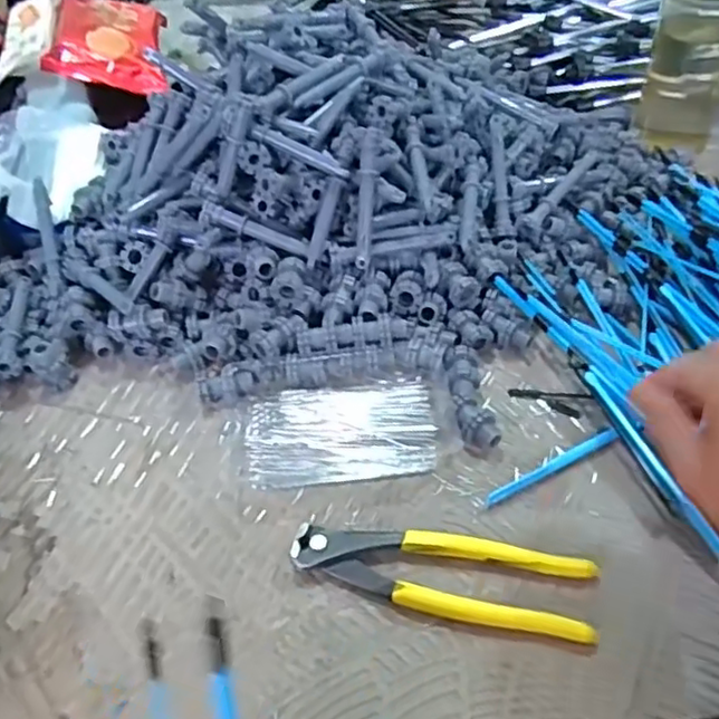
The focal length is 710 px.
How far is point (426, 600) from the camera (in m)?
0.392
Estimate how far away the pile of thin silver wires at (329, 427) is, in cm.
47.6
